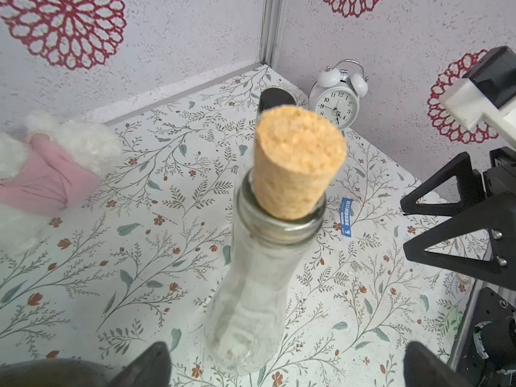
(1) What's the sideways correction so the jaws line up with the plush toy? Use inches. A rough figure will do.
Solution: left by 12 inches
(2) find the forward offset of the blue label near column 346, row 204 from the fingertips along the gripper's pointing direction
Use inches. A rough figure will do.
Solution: approximately 15 inches
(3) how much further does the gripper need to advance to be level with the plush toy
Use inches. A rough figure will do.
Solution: approximately 8 inches
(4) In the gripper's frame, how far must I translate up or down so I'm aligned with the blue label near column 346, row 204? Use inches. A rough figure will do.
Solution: down by 5 inches
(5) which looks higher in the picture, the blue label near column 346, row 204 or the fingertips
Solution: the blue label near column 346, row 204
